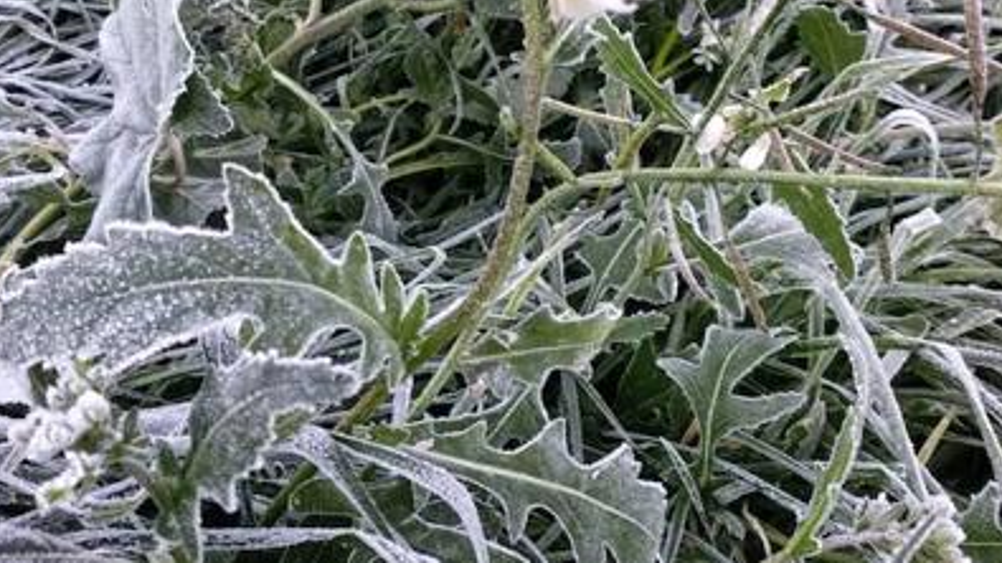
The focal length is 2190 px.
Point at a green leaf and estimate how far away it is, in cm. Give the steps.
Location: (196, 287)
Edges: (3, 303), (369, 277)
Size in pixels = √((369 − 3)² + (303 − 277)²) = 367 px
Actual size ≈ 9.5 cm
Depth = focal length × actual size / size in pixels = 2190 × 9.5 / 367 = 56.7 cm
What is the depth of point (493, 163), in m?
0.826
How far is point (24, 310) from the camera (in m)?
0.554
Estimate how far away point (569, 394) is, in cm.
72.2
